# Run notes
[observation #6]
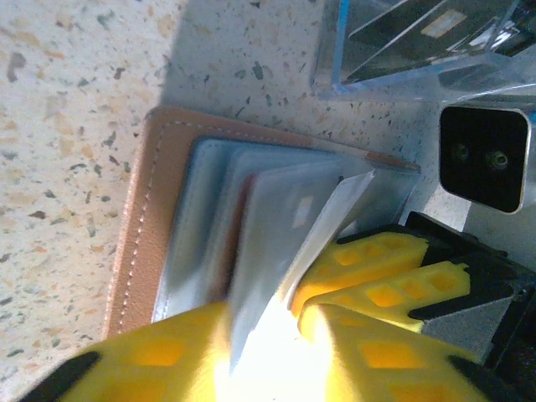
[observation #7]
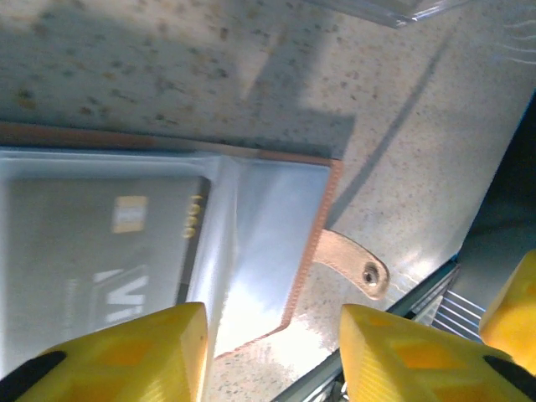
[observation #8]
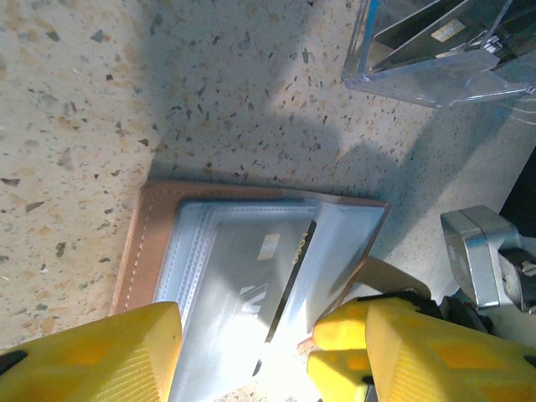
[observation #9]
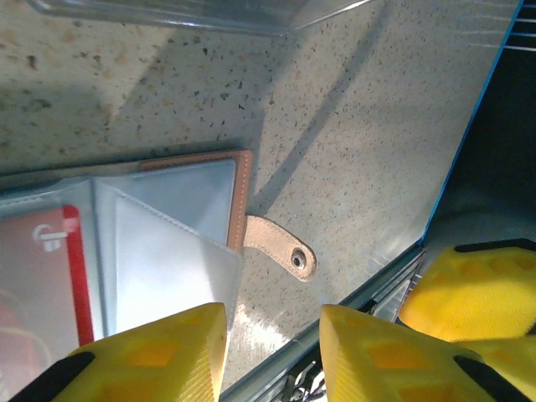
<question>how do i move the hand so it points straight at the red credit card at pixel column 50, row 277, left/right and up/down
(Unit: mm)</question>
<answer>To line the gripper up with the red credit card at pixel column 50, row 277, it should move 75mm left and 0mm up.</answer>
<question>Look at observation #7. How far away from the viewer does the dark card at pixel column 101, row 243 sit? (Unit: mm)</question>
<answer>The depth of the dark card at pixel column 101, row 243 is 89mm.</answer>
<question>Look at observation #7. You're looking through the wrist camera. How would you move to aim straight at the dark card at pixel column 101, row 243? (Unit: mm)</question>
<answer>Lining up the fingers on the dark card at pixel column 101, row 243 means moving them 47mm left and 22mm up.</answer>
